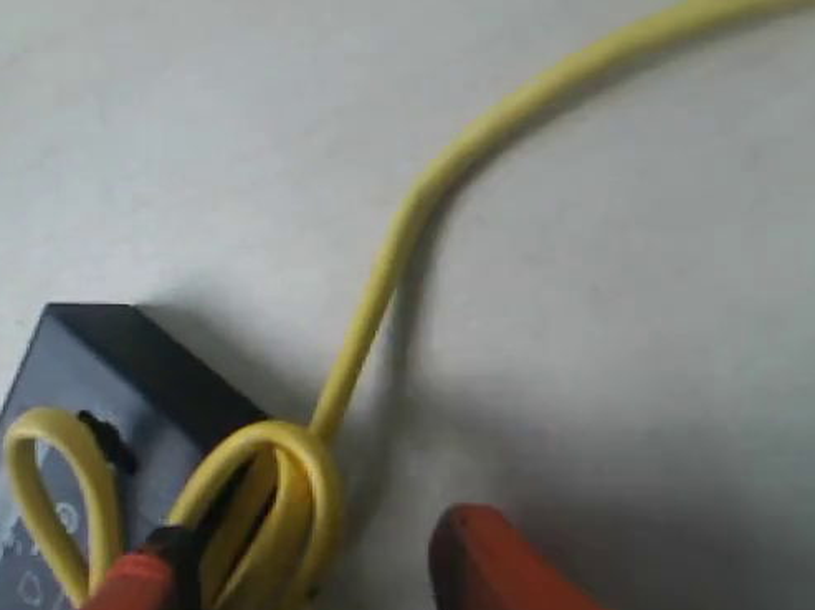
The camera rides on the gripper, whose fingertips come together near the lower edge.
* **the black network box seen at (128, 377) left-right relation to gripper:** Left.
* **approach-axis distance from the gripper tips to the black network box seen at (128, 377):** 4 centimeters.
